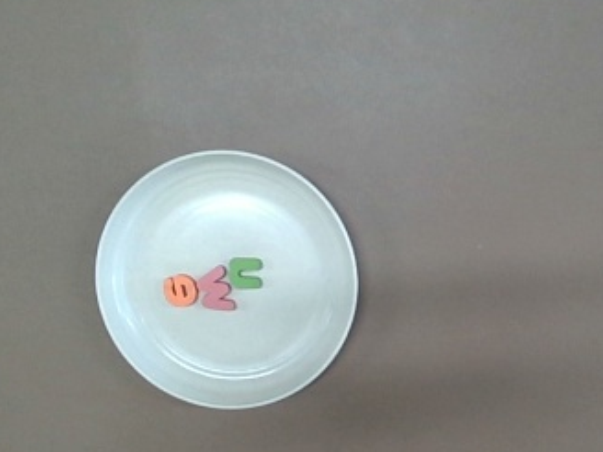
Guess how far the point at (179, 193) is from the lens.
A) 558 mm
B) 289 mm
A) 558 mm
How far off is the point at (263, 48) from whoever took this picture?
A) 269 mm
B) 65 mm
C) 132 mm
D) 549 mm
D) 549 mm
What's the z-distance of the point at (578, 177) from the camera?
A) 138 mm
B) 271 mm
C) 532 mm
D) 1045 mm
C) 532 mm
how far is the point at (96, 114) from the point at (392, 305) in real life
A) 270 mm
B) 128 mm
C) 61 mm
A) 270 mm
